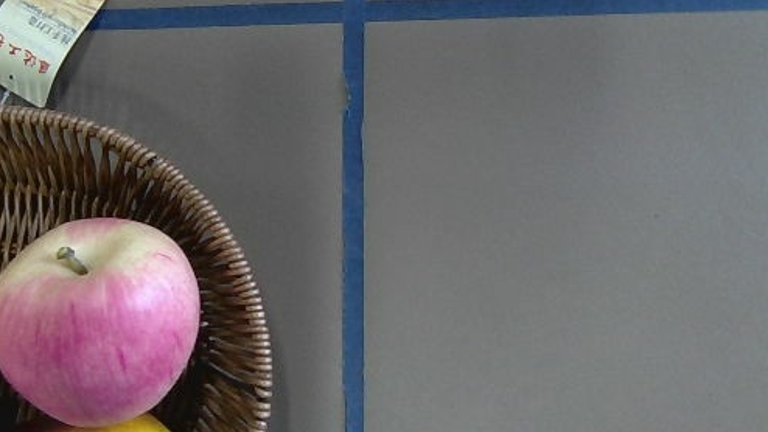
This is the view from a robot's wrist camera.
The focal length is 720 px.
Does the apple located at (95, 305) measure narrower than 4 cm? Yes or no?
No
Tell me: right or left, which way does the apple have to move to be centred across the width of the photo?
Right
